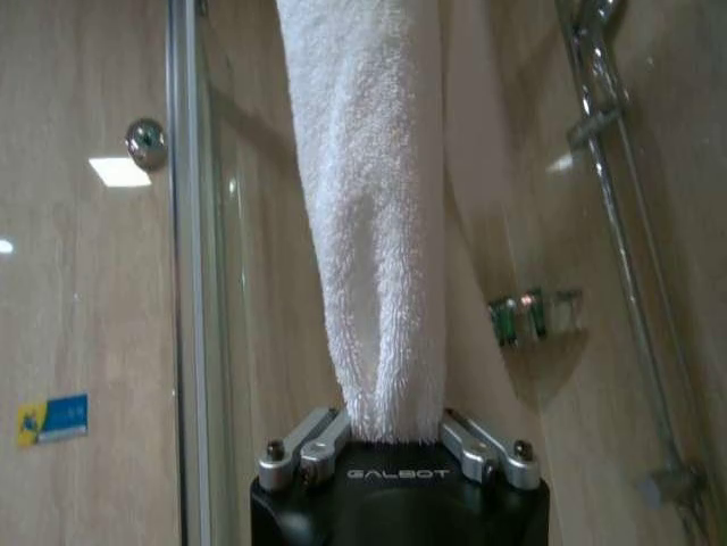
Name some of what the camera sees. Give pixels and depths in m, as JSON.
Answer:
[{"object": "towel", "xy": [369, 228], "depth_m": 0.166}]

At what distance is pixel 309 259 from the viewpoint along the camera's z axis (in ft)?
3.04

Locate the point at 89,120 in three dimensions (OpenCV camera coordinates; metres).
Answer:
(-0.657, -0.281, 0.868)

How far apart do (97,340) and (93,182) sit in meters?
0.28

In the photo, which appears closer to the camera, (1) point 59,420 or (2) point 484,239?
(1) point 59,420

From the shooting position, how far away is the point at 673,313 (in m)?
0.66

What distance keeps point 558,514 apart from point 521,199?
62.5 centimetres

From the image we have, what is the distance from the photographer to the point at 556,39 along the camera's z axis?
88.8 centimetres

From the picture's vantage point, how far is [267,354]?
2.822ft

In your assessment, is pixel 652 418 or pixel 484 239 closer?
pixel 652 418

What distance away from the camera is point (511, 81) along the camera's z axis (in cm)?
104.6

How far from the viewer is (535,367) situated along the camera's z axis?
1008 millimetres

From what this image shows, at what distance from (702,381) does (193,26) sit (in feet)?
3.02

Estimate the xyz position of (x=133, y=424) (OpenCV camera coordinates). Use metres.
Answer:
(-0.492, 0.231, 0.773)

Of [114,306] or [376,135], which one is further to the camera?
[114,306]

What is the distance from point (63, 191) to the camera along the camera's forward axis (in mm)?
826

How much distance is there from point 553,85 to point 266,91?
0.73 metres

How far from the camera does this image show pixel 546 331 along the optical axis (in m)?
0.92
